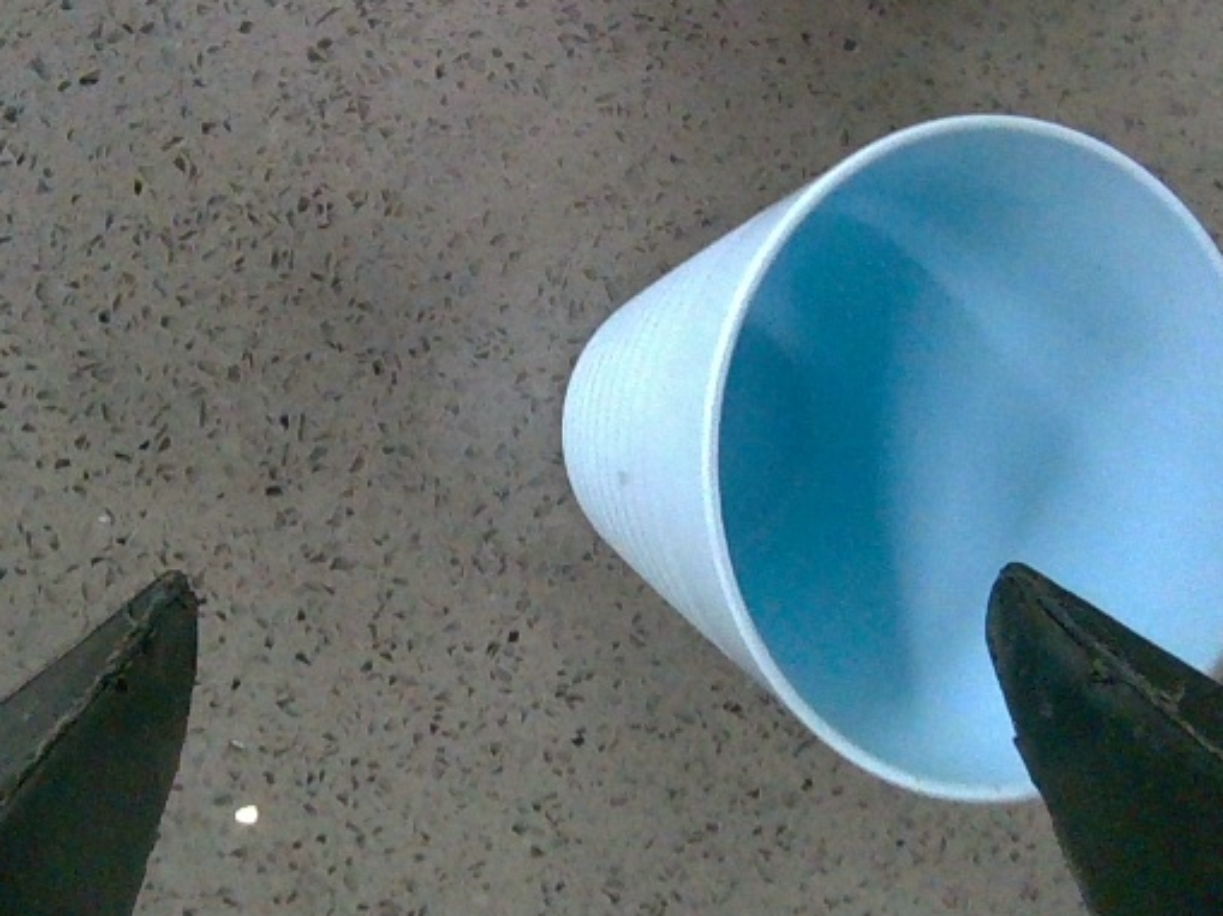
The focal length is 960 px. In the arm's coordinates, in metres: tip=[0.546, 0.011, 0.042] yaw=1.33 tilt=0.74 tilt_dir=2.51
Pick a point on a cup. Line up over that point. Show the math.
Cup: pixel (971, 357)
Spot straight below the gripper: (410, 561)
Gap right in the picture ≈ 0.074 m
Gap up in the picture ≈ 0.034 m
Picture right, in the arm's axes = (cos(yaw), sin(yaw)) = (cos(1.33), sin(1.33)) = (0.238, 0.971)
Picture up, in the arm's axes = (-sin(yaw), cos(yaw)) = (-0.971, 0.238)
Move = gap right * picture right + gap up * picture up = 0.074 * (0.238, 0.971) + 0.034 * (-0.971, 0.238) = (-0.015, 0.080) m
Target = tip + move = (0.546, 0.011) + (-0.015, 0.080) = (0.531, 0.091) m
Length of the move = sqrt((-0.015)^2 + 0.080^2) = 0.081 m
Lined up before moving (within 0.02 m)? 0.081 >= 0.02, so no
